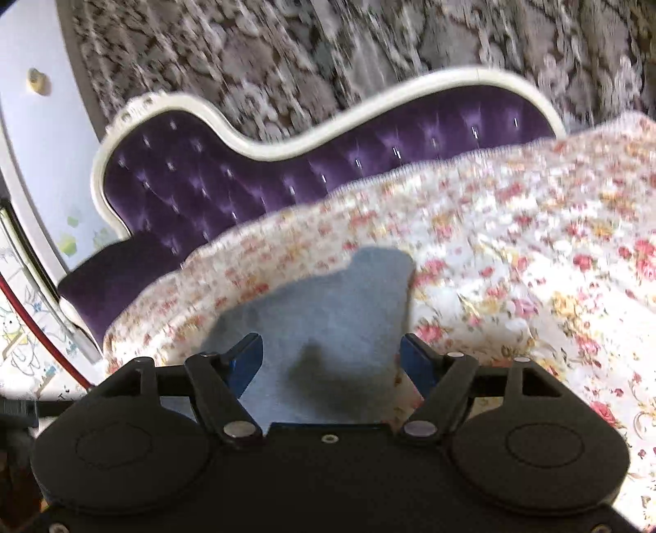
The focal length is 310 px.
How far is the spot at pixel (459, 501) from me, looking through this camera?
0.037 metres
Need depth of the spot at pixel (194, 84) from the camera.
0.707 metres
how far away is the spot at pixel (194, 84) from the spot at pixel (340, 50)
0.453 metres
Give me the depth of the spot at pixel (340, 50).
0.541 metres
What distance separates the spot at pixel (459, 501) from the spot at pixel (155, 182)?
0.914 metres
